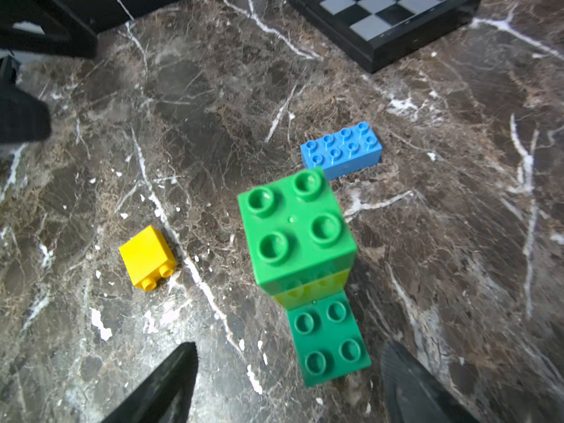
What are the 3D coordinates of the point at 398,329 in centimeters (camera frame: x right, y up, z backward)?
(7.9, -7.5, -15.8)

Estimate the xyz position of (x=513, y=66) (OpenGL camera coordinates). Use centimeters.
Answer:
(23.7, 13.8, -24.3)

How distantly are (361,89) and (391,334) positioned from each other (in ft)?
0.752

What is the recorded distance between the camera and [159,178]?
0.826ft

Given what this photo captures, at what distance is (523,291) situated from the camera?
15.6cm

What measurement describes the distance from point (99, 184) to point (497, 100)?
0.413 meters

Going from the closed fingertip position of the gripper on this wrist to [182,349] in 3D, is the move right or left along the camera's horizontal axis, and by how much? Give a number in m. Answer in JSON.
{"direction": "left", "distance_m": 0.038}

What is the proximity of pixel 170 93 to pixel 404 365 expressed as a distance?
0.357 metres

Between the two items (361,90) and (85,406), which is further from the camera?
(361,90)

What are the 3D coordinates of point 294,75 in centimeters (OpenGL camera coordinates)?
(1.5, 15.3, -29.1)

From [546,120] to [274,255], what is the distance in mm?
288

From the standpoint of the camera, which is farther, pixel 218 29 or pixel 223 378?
pixel 218 29

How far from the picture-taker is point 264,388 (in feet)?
0.511

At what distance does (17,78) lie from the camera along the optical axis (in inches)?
15.62

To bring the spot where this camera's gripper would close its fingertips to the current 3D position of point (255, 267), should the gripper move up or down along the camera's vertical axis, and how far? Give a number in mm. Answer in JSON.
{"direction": "up", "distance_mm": 37}

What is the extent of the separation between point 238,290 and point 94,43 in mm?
186

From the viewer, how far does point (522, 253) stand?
0.166 metres

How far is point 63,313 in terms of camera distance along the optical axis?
0.662 feet

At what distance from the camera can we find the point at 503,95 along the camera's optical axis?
0.752 feet

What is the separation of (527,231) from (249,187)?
22.3 centimetres

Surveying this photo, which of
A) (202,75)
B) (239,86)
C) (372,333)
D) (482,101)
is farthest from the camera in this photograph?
(202,75)

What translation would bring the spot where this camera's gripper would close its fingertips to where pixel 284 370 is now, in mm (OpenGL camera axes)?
(1, -48, -64)

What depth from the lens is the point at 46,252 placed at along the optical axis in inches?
9.17

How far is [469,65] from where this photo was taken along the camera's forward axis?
25.3cm

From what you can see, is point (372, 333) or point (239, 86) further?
point (239, 86)

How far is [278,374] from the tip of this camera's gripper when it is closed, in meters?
0.081

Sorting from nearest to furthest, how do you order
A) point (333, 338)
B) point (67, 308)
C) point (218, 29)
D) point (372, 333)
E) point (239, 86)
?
point (333, 338) → point (372, 333) → point (67, 308) → point (239, 86) → point (218, 29)
